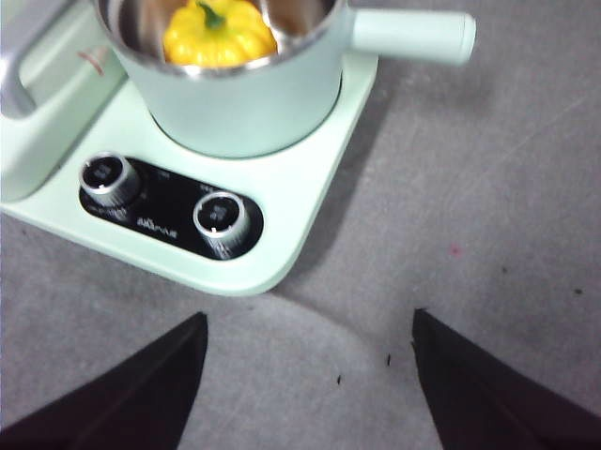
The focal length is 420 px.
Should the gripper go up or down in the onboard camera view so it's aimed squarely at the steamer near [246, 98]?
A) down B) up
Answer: B) up
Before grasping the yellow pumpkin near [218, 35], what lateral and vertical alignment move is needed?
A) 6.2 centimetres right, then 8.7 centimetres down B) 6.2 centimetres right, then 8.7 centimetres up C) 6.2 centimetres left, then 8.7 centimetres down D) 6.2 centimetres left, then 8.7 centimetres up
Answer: D) 6.2 centimetres left, then 8.7 centimetres up
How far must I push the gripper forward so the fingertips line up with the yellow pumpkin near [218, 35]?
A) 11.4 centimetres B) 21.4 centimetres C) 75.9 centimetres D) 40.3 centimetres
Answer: B) 21.4 centimetres
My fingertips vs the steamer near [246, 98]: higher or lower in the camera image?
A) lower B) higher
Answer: A) lower
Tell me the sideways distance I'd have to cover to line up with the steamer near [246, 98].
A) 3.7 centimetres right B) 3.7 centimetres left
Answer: B) 3.7 centimetres left
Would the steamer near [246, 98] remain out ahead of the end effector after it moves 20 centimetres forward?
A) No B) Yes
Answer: A) No
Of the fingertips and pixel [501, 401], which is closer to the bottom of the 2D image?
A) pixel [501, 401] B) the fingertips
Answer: A) pixel [501, 401]
